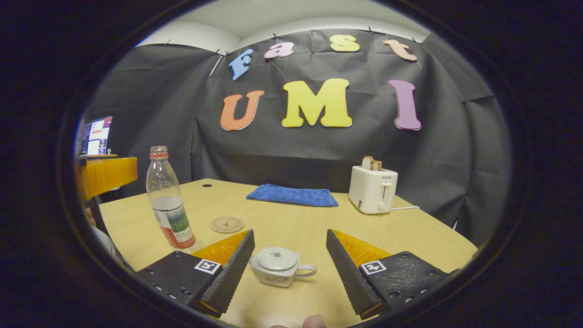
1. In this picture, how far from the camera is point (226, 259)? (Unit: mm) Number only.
80
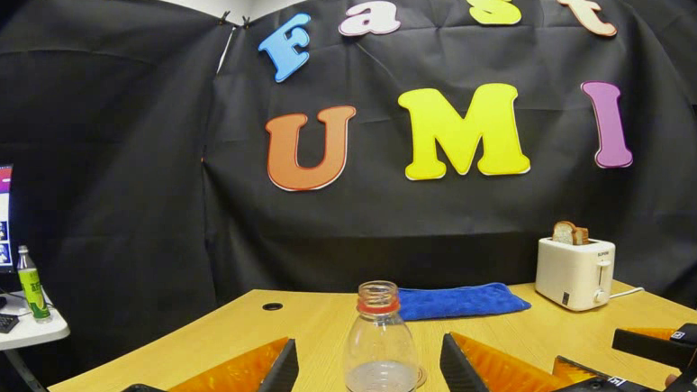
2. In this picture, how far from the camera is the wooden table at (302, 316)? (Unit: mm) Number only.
587
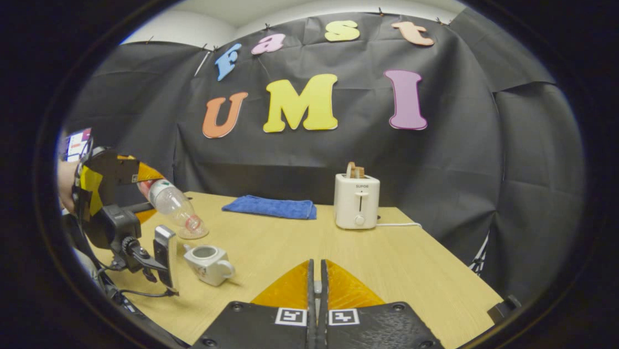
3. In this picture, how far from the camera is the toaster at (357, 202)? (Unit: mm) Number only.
474
